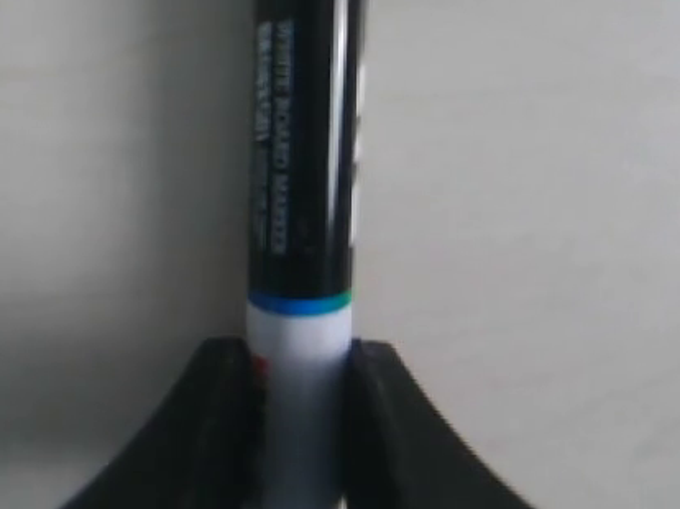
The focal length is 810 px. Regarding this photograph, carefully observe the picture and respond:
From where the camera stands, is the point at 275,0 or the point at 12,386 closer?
the point at 275,0

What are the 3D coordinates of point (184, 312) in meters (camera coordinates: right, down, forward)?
(-0.023, 0.009, 0.120)

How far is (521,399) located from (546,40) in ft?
0.19

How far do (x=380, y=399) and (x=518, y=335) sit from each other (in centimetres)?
4.0

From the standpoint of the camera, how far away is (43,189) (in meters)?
0.11

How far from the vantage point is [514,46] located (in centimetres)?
11.5

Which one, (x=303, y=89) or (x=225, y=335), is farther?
(x=225, y=335)

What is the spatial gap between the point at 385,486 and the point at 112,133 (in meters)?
0.06

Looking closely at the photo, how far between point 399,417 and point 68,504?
0.122 ft

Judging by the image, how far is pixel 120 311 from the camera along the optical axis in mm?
119

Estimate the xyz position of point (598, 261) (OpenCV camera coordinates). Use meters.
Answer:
(0.040, 0.001, 0.129)

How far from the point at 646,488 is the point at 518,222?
5.5 centimetres

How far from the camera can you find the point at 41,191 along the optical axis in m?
0.11

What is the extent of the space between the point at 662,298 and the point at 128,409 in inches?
3.35

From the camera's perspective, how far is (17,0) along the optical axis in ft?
0.33

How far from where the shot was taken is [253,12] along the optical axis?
3.89 inches

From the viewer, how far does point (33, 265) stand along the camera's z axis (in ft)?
0.37

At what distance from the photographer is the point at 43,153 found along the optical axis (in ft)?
0.36

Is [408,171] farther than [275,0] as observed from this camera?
Yes

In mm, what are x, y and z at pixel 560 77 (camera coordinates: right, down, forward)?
(32, -26, 118)

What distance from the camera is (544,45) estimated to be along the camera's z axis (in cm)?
11.6
